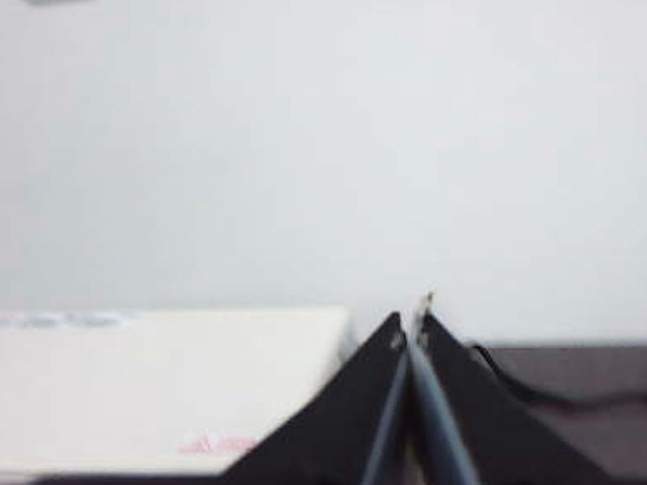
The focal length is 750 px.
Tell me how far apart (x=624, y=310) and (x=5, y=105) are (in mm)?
764

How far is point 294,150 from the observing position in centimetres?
86.6

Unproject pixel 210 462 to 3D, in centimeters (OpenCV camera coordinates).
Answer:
(-6.7, 13.4, 48.4)

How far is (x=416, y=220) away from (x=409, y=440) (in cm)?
76.2

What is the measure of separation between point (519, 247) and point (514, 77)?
205 mm

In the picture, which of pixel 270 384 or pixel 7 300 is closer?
pixel 270 384

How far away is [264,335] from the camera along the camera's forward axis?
0.619 meters

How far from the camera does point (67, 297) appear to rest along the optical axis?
1.017 meters

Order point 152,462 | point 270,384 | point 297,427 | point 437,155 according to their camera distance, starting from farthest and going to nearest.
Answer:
1. point 437,155
2. point 270,384
3. point 152,462
4. point 297,427

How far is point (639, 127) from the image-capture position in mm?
767

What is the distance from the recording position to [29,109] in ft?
2.985

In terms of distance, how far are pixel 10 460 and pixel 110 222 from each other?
1.537 ft

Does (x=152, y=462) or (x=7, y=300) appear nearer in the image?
(x=152, y=462)

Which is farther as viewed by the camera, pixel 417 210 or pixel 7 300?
pixel 7 300

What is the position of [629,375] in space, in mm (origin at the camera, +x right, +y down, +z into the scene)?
(341, 150, 823)

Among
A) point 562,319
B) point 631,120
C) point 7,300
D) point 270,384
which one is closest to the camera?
point 270,384

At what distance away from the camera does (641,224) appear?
817 millimetres

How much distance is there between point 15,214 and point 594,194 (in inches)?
27.39

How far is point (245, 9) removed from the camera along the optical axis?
804mm

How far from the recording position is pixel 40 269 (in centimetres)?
100.4

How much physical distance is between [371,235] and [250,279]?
166mm

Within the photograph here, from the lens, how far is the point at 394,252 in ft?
2.955

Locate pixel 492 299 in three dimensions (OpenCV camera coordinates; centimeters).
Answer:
(20.6, 7.0, 90.6)
